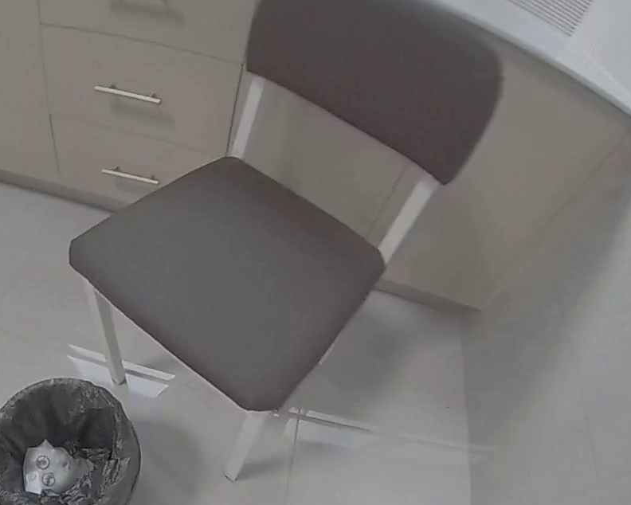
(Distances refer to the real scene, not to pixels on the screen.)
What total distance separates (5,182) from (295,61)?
1074mm

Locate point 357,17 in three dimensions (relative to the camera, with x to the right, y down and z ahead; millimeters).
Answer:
(58, -330, 547)

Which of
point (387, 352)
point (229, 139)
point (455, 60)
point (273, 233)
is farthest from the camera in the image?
point (387, 352)

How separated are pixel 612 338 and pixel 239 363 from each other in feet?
2.246

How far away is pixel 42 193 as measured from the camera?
1145mm

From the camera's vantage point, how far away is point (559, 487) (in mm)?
643

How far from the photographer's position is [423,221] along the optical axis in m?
0.984

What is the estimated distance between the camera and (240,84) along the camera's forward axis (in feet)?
2.642

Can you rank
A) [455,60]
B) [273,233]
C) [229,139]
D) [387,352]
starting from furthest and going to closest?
[387,352]
[229,139]
[273,233]
[455,60]

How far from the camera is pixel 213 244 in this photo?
60.2 cm

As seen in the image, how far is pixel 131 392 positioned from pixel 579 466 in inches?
37.20

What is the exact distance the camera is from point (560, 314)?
837 millimetres

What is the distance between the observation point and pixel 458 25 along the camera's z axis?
50.5 centimetres

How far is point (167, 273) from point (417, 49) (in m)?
0.450

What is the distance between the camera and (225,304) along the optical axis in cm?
53.3

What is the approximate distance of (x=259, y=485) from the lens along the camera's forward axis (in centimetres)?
78.6

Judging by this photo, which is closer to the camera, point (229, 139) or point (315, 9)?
point (315, 9)

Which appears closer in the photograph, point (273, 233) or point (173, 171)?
point (273, 233)

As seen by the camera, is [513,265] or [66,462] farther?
[513,265]

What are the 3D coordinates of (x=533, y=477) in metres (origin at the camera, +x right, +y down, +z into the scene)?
(0.464, 0.456, 0.720)

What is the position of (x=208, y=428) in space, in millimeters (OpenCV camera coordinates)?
(-239, 384, 840)

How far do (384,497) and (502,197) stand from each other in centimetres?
74.2

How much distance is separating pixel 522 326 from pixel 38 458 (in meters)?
1.079
